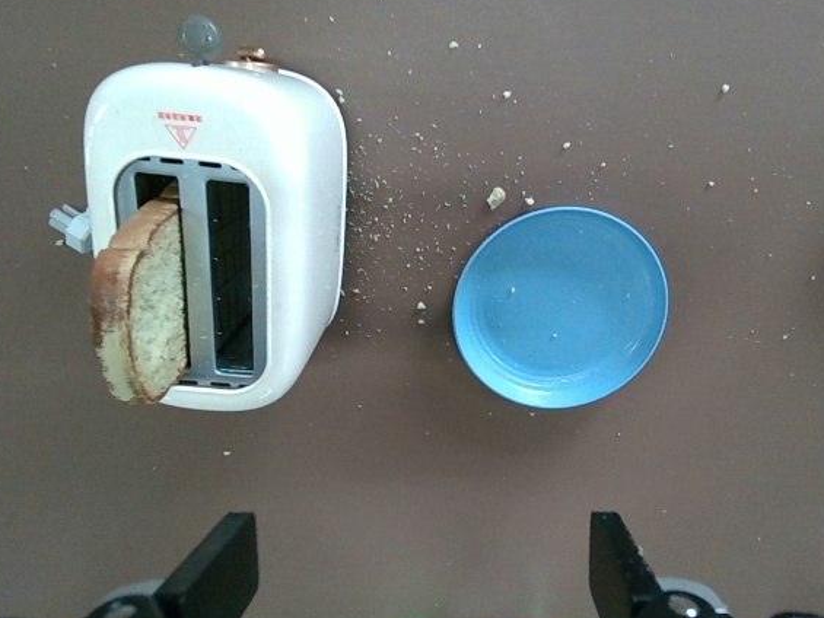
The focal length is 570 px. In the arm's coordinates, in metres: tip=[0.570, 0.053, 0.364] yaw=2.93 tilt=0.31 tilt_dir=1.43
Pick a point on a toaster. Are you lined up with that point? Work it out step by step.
Toaster: pixel (247, 136)
Going straight down, the gripper lands at: (439, 221)
Offset right in the image ~ -0.106 m
Offset up in the image ~ 0.092 m
Image right, in the arm's axes = (cos(yaw), sin(yaw)) = (cos(2.93), sin(2.93)) = (-0.978, 0.210)
Image up, in the arm's axes = (-sin(yaw), cos(yaw)) = (-0.210, -0.978)
Move = offset right * image right + offset up * image up = -0.106 * (-0.978, 0.210) + 0.092 * (-0.210, -0.978) = (0.084, -0.112) m
New position = tip + move = (0.570, 0.053) + (0.084, -0.112) = (0.654, -0.059) m
Length of the move = sqrt(0.084**2 + (-0.112)**2) = 0.140 m
Lined up (within 0.02 m)? 0.140 >= 0.02, so no
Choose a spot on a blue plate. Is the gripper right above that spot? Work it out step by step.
Blue plate: pixel (562, 296)
Going straight down, the gripper lands at: (439, 221)
Offset right in the image ~ 0.112 m
Offset up in the image ~ -0.073 m
Image right, in the arm's axes = (cos(yaw), sin(yaw)) = (cos(2.93), sin(2.93)) = (-0.978, 0.210)
Image up, in the arm's axes = (-sin(yaw), cos(yaw)) = (-0.210, -0.978)
Move = offset right * image right + offset up * image up = 0.112 * (-0.978, 0.210) + (-0.073) * (-0.210, -0.978) = (-0.094, 0.095) m
New position = tip + move = (0.570, 0.053) + (-0.094, 0.095) = (0.476, 0.148) m
Length of the move = sqrt((-0.094)**2 + 0.095**2) = 0.134 m
Lined up (within 0.02 m)? 0.134 >= 0.02, so no
